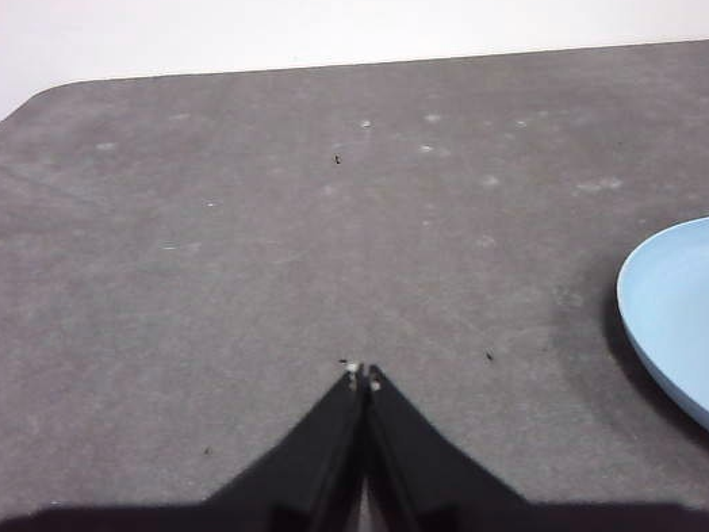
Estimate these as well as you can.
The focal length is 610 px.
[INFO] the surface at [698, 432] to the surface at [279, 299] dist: 8.5 inches.
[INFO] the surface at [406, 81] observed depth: 26.8 inches.
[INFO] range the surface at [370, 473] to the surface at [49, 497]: 7.7 inches.
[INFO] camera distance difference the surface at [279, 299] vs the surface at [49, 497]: 4.1 inches.
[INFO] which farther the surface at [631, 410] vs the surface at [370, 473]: The surface at [631, 410].
